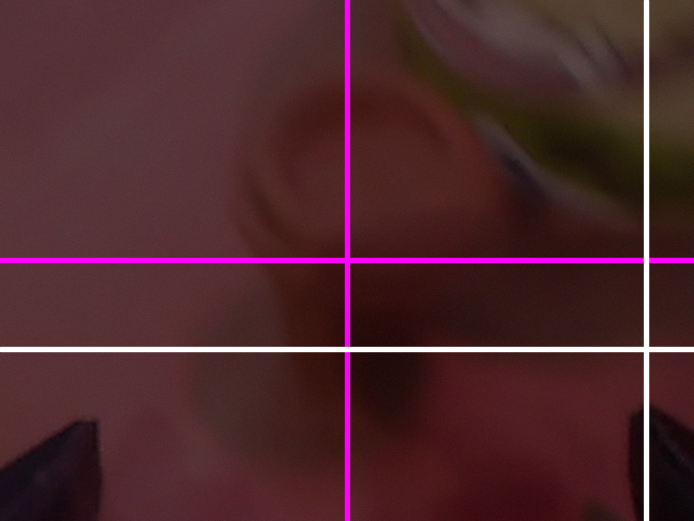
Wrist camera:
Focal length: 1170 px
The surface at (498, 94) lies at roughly 15.8 cm from the camera.
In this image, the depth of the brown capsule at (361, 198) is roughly 13.5 cm.
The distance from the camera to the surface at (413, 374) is 15.2 cm.
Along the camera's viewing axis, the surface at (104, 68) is 18.3 cm out.
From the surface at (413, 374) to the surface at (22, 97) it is 7.6 cm.
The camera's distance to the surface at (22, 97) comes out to 17.8 cm.
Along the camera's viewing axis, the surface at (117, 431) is 14.5 cm out.
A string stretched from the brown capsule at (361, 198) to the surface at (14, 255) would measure 5.4 cm.
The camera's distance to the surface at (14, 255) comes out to 16.0 cm.
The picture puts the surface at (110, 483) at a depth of 14.1 cm.
